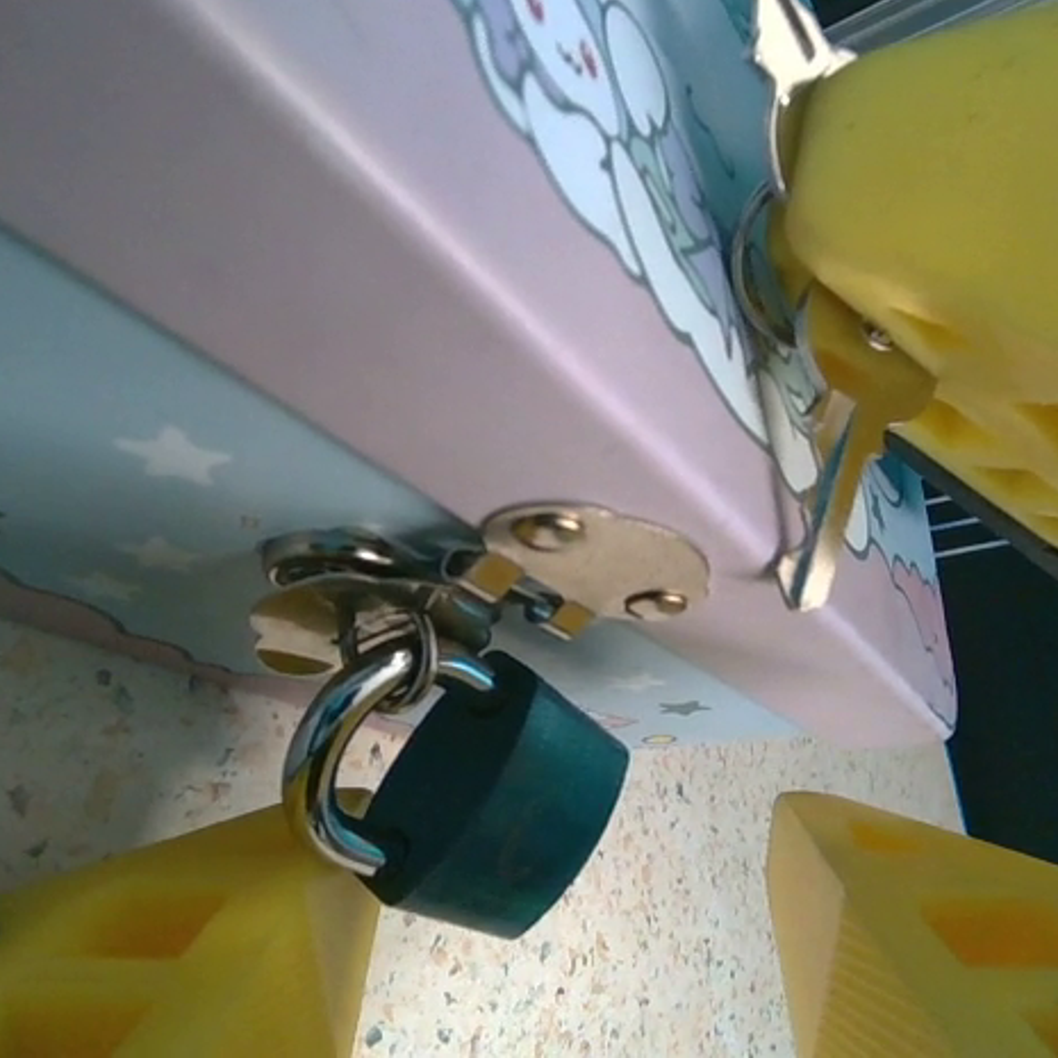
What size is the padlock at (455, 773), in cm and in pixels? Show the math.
Actual span ≈ 2.2 cm
Edges: (369, 888), (533, 672)
Apparent span = sqrt((533 - 369)^2 + (888 - 672)^2) = 271 px
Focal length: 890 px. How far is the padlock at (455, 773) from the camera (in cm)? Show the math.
Depth = focal length * actual span / apparent span = 890 * 2.2 / 271 = 7.2 cm
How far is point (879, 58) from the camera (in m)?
0.064
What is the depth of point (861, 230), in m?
0.064
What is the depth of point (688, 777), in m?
0.218
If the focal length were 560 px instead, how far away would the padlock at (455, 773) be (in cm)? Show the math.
Depth = focal length * actual span / apparent span = 560 * 2.2 / 271 = 4.5 cm
